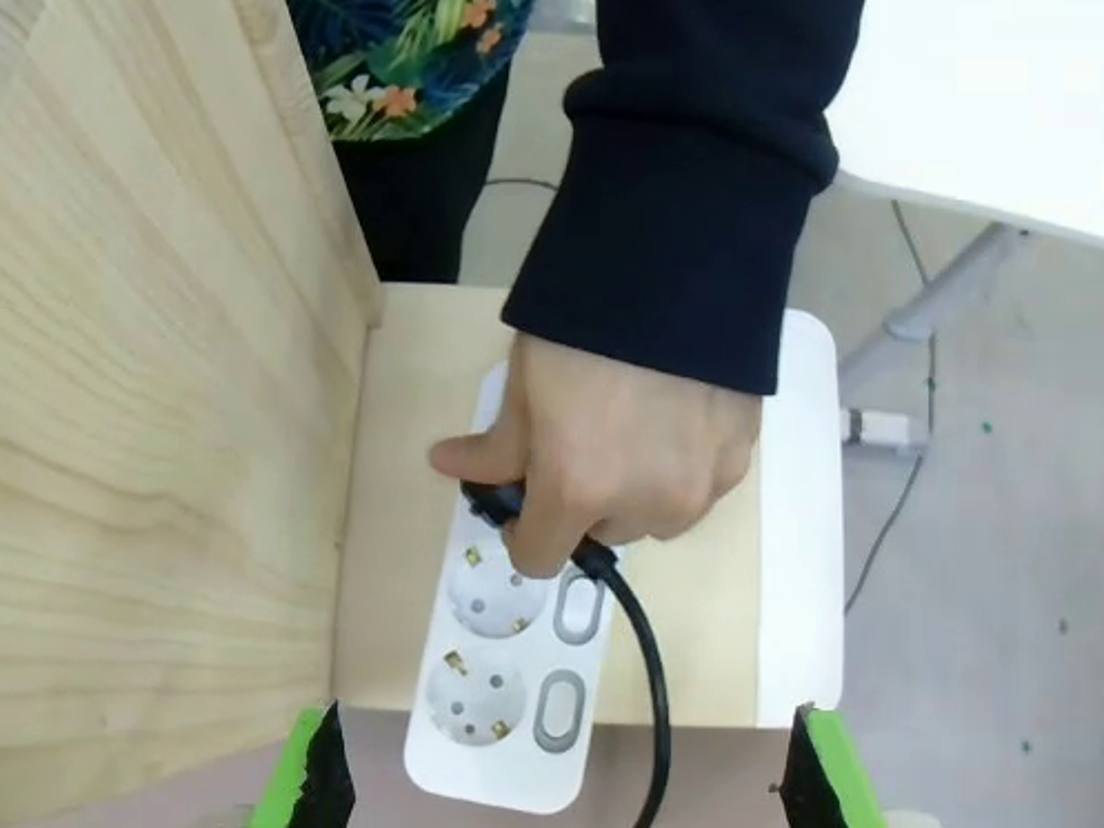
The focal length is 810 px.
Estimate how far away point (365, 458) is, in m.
0.36
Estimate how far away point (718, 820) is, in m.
0.38
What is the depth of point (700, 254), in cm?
21.2
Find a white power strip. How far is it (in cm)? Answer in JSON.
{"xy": [514, 651], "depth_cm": 29.9}
